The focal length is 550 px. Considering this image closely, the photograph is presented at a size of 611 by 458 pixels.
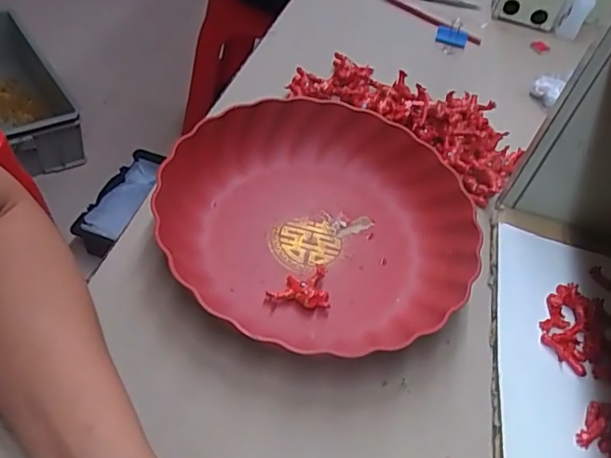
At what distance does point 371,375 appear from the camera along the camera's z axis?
0.389m

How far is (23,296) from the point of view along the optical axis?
1.044 ft

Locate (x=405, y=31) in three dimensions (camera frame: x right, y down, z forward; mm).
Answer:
(149, -295, 818)

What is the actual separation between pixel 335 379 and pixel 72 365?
0.175 metres

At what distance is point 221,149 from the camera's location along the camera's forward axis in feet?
1.595

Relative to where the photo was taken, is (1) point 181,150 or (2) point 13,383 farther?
(1) point 181,150

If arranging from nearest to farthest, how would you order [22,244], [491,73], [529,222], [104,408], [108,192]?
[104,408]
[22,244]
[529,222]
[491,73]
[108,192]

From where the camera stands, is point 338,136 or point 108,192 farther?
point 108,192

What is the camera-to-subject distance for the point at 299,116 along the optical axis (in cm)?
52.0

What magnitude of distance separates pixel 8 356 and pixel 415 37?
27.32 inches

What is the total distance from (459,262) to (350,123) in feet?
0.553

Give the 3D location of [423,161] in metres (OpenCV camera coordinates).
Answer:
(0.105, -0.060, 0.489)

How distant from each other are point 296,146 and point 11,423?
321 millimetres

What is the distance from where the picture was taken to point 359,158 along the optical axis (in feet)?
1.674

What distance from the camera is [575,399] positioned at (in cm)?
38.4

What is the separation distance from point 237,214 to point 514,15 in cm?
62.2

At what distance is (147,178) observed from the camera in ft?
5.087

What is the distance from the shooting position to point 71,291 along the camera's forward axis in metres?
0.342

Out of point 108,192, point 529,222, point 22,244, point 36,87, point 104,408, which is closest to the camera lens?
point 104,408

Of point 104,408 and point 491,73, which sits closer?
point 104,408

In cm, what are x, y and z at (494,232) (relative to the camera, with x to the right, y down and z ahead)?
(16.9, 0.3, 49.2)

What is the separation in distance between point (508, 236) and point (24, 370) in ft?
1.271

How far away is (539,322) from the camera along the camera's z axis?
424 mm
